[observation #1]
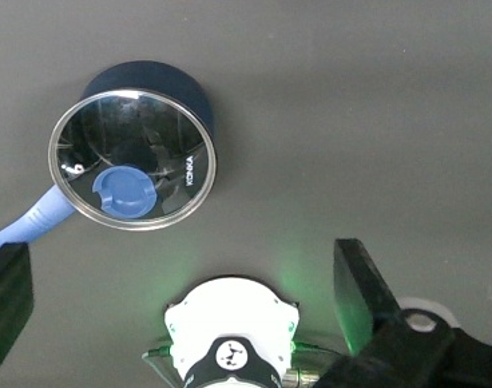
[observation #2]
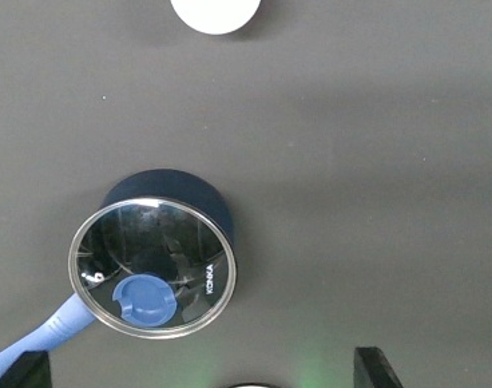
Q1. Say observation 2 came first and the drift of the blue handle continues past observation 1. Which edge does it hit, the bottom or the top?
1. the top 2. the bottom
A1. 1. the top

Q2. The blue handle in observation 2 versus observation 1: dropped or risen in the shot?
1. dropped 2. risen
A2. 1. dropped

